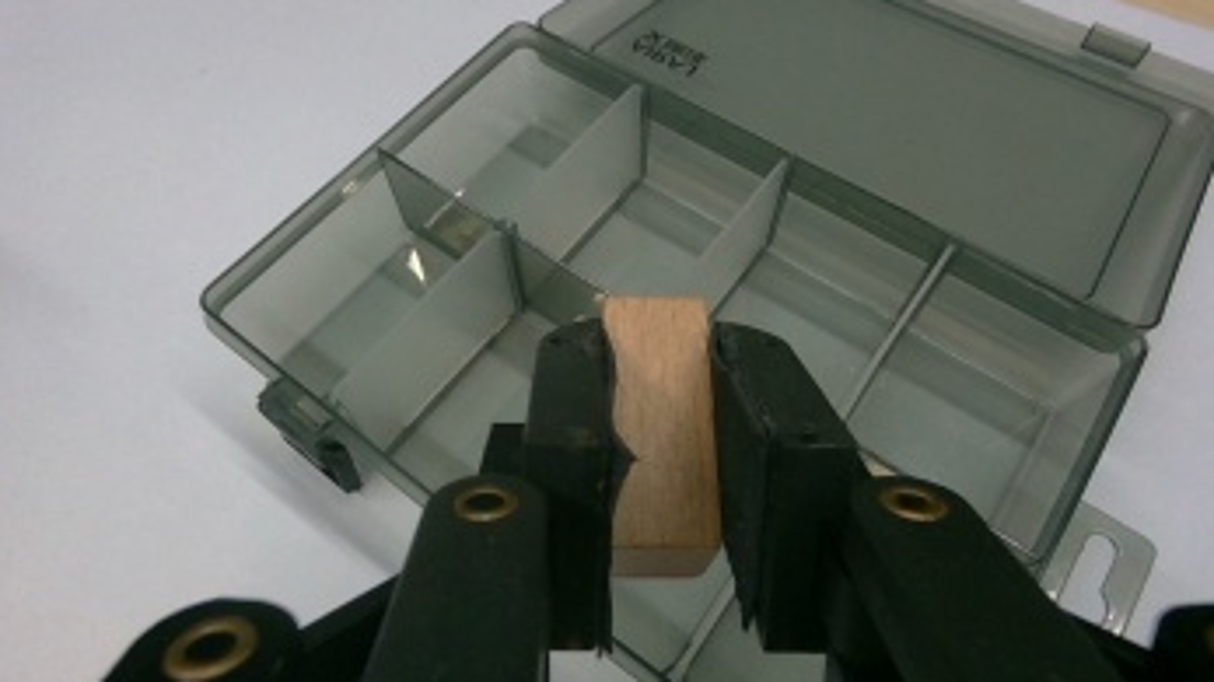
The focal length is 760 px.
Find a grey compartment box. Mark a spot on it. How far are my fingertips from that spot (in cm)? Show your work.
Where the fingertips would meet: pixel (653, 382), depth ≈ 11.2 cm
Grey compartment box: pixel (918, 187), depth ≈ 24.7 cm
Ahead = object depth - fingertip depth = 24.7 - 11.2 = 13.5 cm
Right of the fingertips ≈ 9.7 cm
Down from the fingertips ≈ -5.6 cm
Distance = √(ahead² + right² + down²) = √(13.5² + 9.7² + (-5.6)²) = 17.5 cm
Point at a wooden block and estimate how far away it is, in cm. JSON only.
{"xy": [669, 533], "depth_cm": 8.9}
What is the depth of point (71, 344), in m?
0.234
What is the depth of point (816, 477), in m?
0.074
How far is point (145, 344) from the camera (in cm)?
23.3
